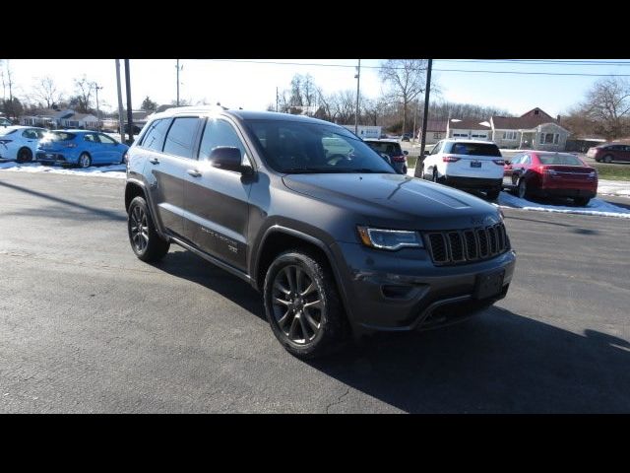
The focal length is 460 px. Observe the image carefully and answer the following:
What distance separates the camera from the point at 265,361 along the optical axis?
3467mm

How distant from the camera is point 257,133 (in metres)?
4.18

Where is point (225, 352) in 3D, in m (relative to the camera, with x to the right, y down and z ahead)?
(-0.69, 0.90, 3.58)

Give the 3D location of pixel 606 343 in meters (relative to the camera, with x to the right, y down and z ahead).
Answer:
(2.52, 0.92, 3.99)

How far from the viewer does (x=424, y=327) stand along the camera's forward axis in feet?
10.1

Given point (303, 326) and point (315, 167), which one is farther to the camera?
point (315, 167)

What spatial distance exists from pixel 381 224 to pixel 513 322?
7.08ft

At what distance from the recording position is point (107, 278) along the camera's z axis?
521cm

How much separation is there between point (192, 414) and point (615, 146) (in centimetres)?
4937

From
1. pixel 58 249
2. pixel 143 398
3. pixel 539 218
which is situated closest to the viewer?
pixel 143 398

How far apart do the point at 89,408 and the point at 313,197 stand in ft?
6.43

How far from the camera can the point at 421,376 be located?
10.9ft

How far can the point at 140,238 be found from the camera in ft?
19.2

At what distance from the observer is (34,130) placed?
68.1 feet

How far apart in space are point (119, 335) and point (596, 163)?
46.8 m

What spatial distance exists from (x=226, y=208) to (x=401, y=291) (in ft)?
6.13

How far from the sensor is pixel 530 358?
3.67 metres

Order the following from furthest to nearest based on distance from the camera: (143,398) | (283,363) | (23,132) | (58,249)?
(23,132) > (58,249) > (283,363) > (143,398)

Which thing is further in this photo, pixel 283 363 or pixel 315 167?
pixel 315 167

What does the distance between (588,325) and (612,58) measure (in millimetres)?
2380

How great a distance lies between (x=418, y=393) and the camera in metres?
3.11

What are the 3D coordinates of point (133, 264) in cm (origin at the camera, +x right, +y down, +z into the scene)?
(-226, 35, 576)

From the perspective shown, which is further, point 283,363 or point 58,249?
point 58,249
